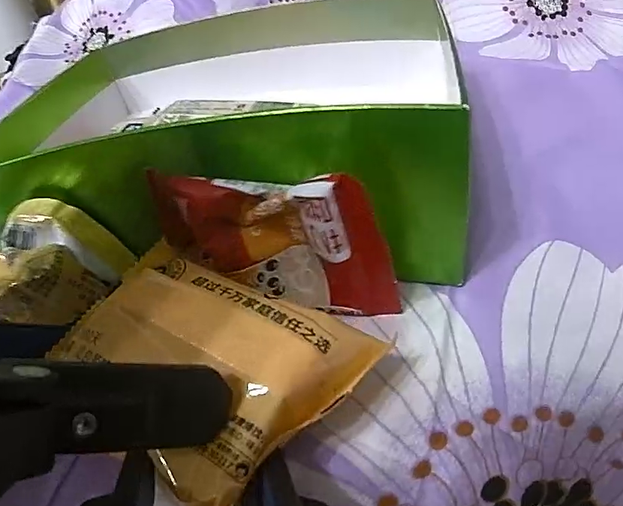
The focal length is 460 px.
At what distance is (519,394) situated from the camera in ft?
0.427

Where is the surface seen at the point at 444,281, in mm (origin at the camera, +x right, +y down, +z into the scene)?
(50, 9, 169)

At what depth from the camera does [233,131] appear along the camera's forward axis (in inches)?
5.74

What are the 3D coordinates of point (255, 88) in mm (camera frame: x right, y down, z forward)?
(-37, -128, 341)

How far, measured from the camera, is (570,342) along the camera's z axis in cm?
14.2

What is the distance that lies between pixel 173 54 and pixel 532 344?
31.7cm

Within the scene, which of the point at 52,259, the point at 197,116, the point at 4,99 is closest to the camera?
the point at 52,259

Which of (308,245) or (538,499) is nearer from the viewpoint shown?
(538,499)

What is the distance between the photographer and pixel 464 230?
0.499 ft

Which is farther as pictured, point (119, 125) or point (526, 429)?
point (119, 125)

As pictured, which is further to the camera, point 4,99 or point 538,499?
point 4,99

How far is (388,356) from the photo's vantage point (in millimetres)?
149

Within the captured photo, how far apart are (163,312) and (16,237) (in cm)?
9.7

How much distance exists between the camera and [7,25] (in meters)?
0.886

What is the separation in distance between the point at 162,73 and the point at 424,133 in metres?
0.281

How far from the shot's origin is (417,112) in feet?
0.420

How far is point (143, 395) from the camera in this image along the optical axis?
8.1 cm

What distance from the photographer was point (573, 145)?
23.6cm

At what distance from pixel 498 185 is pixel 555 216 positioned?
33 mm

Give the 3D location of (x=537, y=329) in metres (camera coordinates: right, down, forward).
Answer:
(0.081, 0.022, 0.149)

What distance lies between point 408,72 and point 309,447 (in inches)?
10.55

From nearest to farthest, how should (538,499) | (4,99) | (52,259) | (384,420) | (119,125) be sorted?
(538,499) → (384,420) → (52,259) → (119,125) → (4,99)
